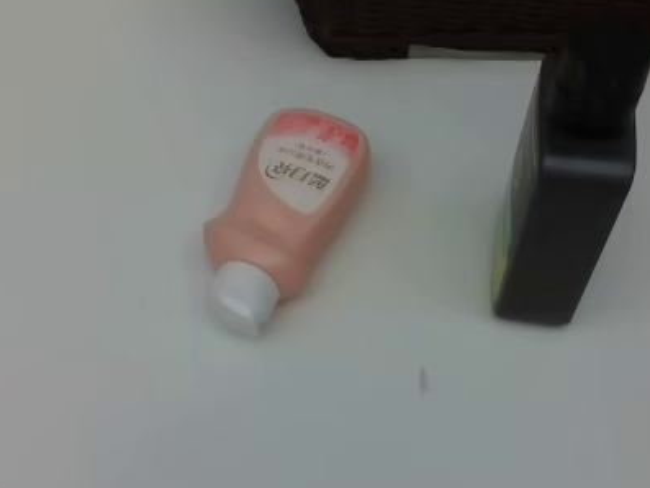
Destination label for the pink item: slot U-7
Is the spot at pixel (236, 272) less than 60 centimetres out from the lens? Reply YES or NO. YES
Estimate the true distance between the spot located at (287, 213) and the spot at pixel (562, 362). [cm] Reply in plain English. From the spot located at (287, 213) to the spot at pixel (562, 362) it is 13.4 centimetres.
From the camera, how far is the spot located at (287, 213) in cm? Reply in plain English. Looking through the camera, the spot located at (287, 213) is about 42.7 centimetres away.
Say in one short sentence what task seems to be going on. The robot or gripper seems to be handling or sorting bottles on a table, perhaps to put them in a container.
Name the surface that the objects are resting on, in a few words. A plain, whitish flat surface.
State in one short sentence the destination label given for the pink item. The pink item should go to slot U-7.
Is distance camera to the spot at pixel (565, 230) smaller than 90 centimetres? Reply YES or NO. YES
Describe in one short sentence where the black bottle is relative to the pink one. The black bottle is to the right of the pink bottle.
